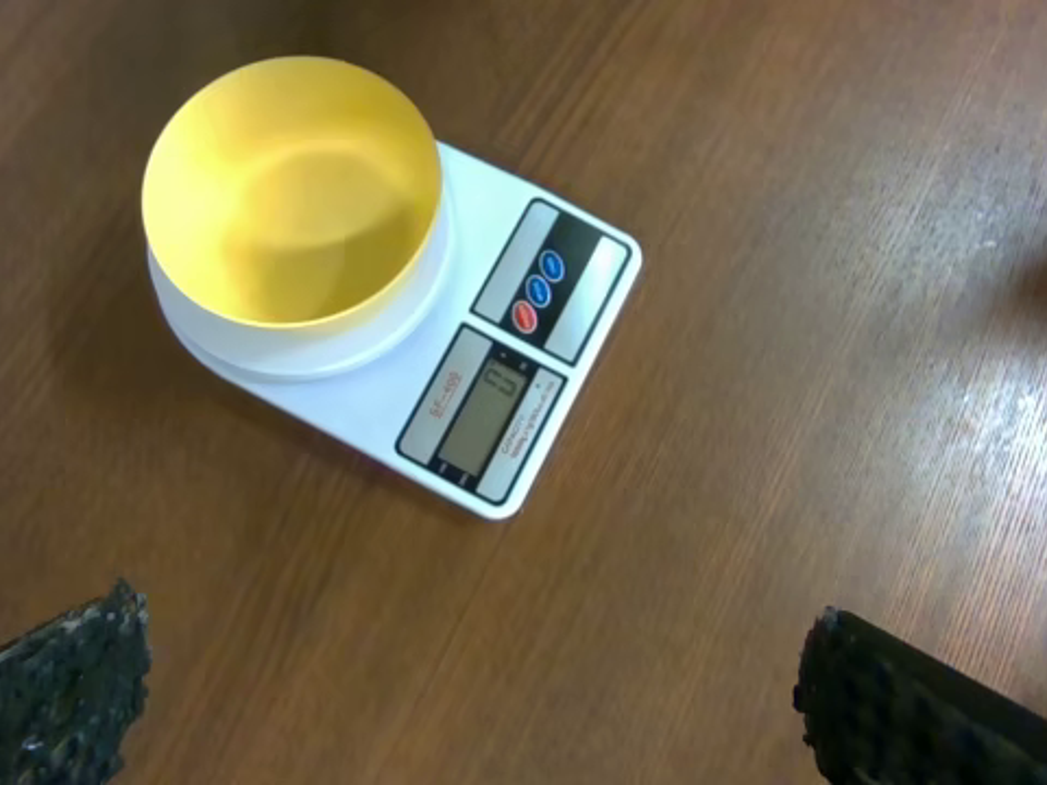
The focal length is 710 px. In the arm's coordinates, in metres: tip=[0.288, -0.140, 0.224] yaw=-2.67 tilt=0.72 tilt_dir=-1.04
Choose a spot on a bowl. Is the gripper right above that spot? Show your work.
Bowl: at (293, 186)
Going straight down, the gripper lands at: (510, 601)
Offset right in the image: about -0.100 m
Offset up in the image: about 0.185 m
Image right, in the arm's axes = (cos(yaw), sin(yaw)) = (cos(-2.67), sin(-2.67)) = (-0.891, -0.454)
Image up, in the arm's axes = (-sin(yaw), cos(yaw)) = (0.454, -0.891)
Move = offset right * image right + offset up * image up = -0.100 * (-0.891, -0.454) + 0.185 * (0.454, -0.891) = (0.173, -0.119) m
Goal = tip + move = (0.288, -0.140) + (0.173, -0.119) = (0.461, -0.259) m
Distance to move = sqrt(0.173^2 + (-0.119)^2) = 0.210 m
Lined up (within 0.02 m)? 0.210 >= 0.02, so no
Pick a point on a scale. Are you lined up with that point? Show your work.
Scale: at (518, 358)
Going straight down, the gripper lands at: (510, 601)
Offset right in the image: about 0.004 m
Offset up in the image: about 0.109 m
Image right, in the arm's axes = (cos(yaw), sin(yaw)) = (cos(-2.67), sin(-2.67)) = (-0.891, -0.454)
Image up, in the arm's axes = (-sin(yaw), cos(yaw)) = (0.454, -0.891)
Move = offset right * image right + offset up * image up = 0.004 * (-0.891, -0.454) + 0.109 * (0.454, -0.891) = (0.046, -0.099) m
Goal = tip + move = (0.288, -0.140) + (0.046, -0.099) = (0.334, -0.239) m
Distance to move = sqrt(0.046^2 + (-0.099)^2) = 0.109 m
Lined up (within 0.02 m)? 0.109 >= 0.02, so no
